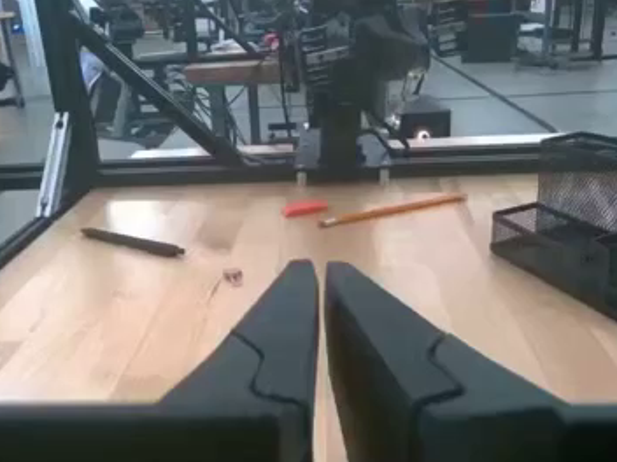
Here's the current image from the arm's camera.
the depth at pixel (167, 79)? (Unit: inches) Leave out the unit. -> 86.6
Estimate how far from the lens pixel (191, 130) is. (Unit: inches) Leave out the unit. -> 29.3
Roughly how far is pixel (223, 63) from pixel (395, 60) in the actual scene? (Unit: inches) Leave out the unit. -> 62.6
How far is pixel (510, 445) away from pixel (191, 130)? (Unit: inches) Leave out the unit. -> 29.1
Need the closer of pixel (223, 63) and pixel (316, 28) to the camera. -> pixel (316, 28)
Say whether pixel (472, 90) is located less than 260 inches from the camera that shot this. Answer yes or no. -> Yes
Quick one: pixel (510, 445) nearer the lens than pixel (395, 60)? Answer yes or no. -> Yes
